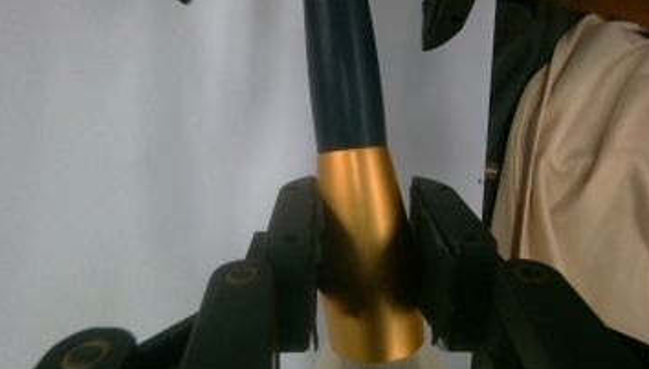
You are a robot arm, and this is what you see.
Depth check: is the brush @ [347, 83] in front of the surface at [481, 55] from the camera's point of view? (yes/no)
yes
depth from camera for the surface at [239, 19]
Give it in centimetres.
18.4 cm
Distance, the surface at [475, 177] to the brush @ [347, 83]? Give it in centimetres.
13.9 cm
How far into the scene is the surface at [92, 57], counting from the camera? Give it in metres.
0.171 m
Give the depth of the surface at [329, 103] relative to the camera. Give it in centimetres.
7.8 cm
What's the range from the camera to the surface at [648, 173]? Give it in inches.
9.0 in
